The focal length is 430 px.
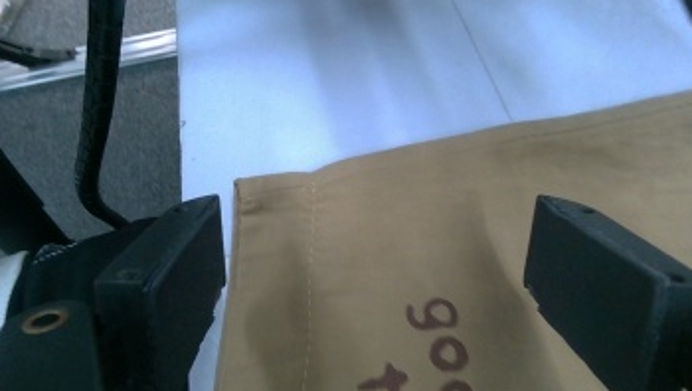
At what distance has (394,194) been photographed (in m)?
0.13

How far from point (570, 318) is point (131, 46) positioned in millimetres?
1152

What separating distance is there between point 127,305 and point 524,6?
0.554ft

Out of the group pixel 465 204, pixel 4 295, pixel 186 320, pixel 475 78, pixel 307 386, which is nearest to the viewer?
pixel 186 320

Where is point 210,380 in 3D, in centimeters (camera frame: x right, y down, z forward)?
(-3.4, 4.7, 10.7)

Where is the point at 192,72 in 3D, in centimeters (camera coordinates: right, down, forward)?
(-5.6, -4.5, 15.4)

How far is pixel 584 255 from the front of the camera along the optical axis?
79mm

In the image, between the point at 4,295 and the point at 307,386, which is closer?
the point at 307,386

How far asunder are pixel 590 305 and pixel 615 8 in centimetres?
13.8

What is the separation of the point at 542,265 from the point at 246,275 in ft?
0.25

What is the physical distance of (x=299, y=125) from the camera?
142 mm

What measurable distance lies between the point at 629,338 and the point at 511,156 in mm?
75

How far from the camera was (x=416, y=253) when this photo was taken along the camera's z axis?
12.1 cm

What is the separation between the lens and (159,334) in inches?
2.58

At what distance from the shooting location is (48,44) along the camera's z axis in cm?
104.5

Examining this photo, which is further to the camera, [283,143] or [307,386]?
[283,143]

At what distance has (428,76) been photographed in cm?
15.1

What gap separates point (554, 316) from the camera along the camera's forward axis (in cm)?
9.9

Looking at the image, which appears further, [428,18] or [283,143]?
[428,18]

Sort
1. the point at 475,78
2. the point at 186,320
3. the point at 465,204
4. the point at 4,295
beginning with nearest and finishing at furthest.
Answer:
the point at 186,320, the point at 465,204, the point at 475,78, the point at 4,295

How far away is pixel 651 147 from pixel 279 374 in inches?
5.13

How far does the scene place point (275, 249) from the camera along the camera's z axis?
12.3cm

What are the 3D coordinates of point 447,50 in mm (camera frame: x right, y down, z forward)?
(37, -53, 156)
